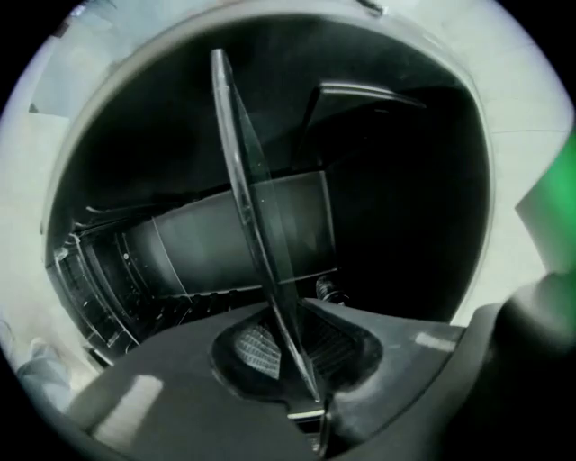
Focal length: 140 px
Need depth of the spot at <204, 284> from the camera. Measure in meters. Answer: 0.320 meters or so.
